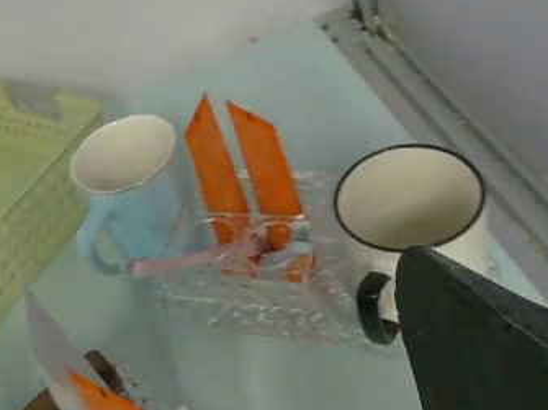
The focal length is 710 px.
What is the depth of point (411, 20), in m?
0.708
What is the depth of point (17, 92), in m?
0.690
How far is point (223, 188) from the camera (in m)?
0.473
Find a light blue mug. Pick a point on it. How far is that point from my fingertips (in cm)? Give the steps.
Where the fingertips would meet: pixel (184, 262), depth ≈ 14.9 cm
Light blue mug: pixel (126, 162), depth ≈ 54.3 cm
Ahead = object depth - fingertip depth = 54.3 - 14.9 = 39.4 cm
Right of the fingertips ≈ -4.6 cm
Down from the fingertips ≈ -3.2 cm
Straight-line distance = √(ahead² + right² + down²) = √(39.4² + (-4.6)² + (-3.2)²) = 39.8 cm
